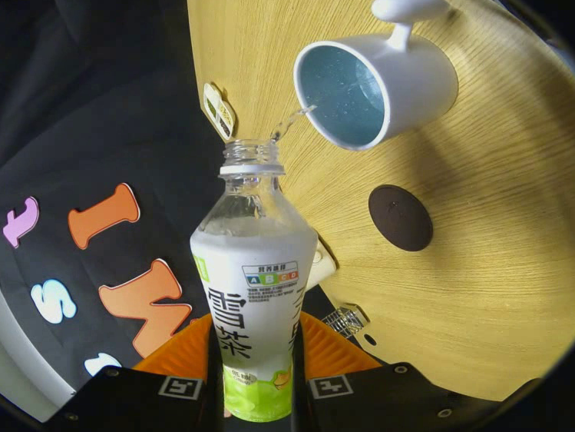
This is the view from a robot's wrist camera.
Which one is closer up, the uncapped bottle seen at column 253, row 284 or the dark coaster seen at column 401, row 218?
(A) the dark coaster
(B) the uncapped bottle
(B) the uncapped bottle

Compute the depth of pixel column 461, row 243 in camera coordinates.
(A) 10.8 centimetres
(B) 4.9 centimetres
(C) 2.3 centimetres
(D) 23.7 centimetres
(D) 23.7 centimetres

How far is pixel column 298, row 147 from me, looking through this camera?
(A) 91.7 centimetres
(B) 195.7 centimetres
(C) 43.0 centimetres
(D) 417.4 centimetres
(C) 43.0 centimetres

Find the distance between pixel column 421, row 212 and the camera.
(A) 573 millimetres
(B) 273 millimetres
(B) 273 millimetres

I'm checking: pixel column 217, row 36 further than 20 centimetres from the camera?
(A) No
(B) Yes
(B) Yes

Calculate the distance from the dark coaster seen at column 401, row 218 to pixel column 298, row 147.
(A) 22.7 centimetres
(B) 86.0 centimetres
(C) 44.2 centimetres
(A) 22.7 centimetres

